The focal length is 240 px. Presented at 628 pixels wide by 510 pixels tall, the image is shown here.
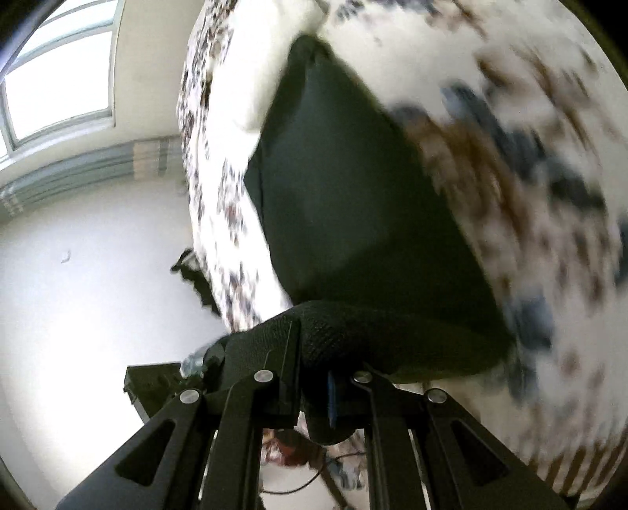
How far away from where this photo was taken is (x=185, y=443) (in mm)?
41

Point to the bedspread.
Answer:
[530,177]

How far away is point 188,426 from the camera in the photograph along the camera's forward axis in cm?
4.7

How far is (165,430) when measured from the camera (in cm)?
4.6

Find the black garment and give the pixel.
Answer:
(353, 204)
